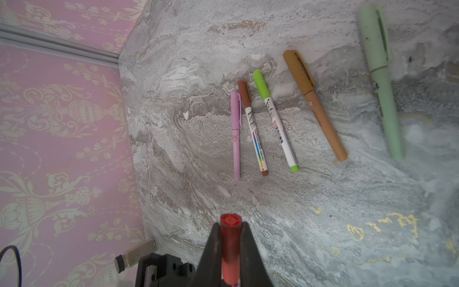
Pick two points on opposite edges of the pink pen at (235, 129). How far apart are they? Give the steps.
Actual size ≈ 13.5 cm
Endpoints: (235, 92), (237, 179)
Size in pixels = √((237 − 235)² + (179 − 92)²) = 87 px
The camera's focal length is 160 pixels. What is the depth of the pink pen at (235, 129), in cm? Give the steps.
Distance from the camera = focal length × actual size ÷ size in pixels = 160 × 13.5 ÷ 87 = 24.8 cm
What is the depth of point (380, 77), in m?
0.147
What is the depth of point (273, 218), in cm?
24.5
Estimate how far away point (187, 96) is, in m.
0.359
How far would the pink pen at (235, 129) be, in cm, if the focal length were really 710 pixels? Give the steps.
Distance from the camera = focal length × actual size ÷ size in pixels = 710 × 13.5 ÷ 87 = 110.2 cm
